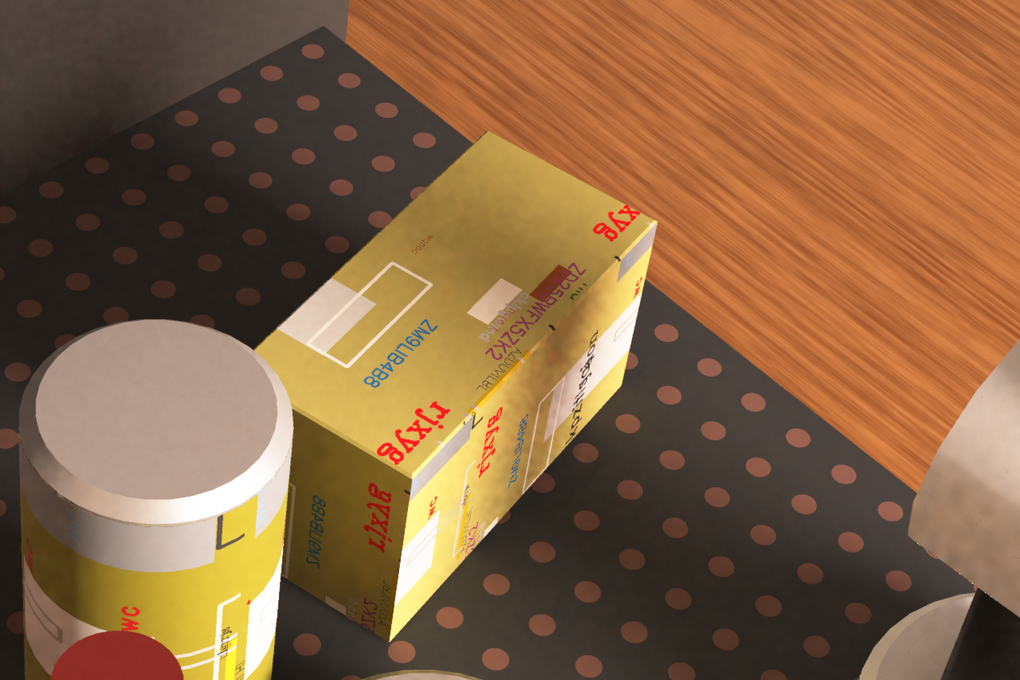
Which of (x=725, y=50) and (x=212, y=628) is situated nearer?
(x=212, y=628)

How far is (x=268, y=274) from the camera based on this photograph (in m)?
0.843

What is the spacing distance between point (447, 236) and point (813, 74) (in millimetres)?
1342

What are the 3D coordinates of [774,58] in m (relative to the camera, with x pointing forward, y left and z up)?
(2.073, -0.207, 0.220)

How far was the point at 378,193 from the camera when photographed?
0.875m

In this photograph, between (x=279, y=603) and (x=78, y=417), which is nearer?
(x=78, y=417)

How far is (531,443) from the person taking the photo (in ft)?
2.541

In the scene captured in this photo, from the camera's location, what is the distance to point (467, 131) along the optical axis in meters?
1.973

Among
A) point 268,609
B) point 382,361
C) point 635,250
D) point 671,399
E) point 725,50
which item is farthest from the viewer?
point 725,50

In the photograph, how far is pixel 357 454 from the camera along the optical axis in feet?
2.311

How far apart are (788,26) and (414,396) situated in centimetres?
143.2

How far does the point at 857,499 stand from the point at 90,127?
277 millimetres

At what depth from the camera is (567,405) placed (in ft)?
2.584

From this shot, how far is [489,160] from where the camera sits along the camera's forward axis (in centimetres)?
78.4

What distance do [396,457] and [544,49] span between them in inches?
54.01

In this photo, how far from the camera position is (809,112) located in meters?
2.033

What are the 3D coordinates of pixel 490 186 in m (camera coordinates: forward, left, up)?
(0.776, 0.006, 0.045)

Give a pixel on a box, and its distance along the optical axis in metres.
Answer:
(449,373), 0.723 metres
